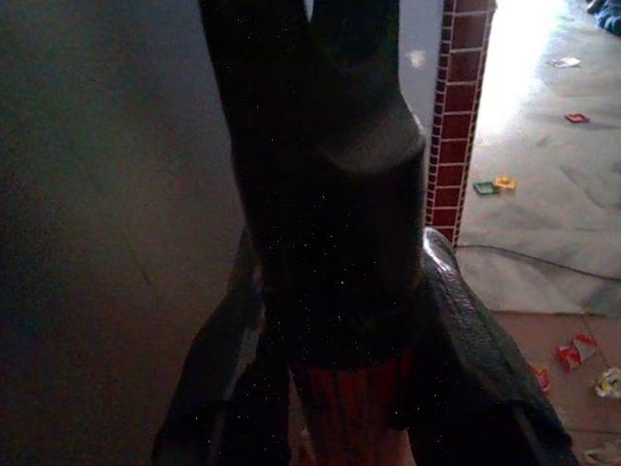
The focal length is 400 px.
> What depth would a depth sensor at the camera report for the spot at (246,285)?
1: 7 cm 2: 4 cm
1: 7 cm
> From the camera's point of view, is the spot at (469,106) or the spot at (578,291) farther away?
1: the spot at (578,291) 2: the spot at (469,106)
1: the spot at (578,291)
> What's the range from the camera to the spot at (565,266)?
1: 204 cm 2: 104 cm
2: 104 cm
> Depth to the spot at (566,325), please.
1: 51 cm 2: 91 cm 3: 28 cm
2: 91 cm
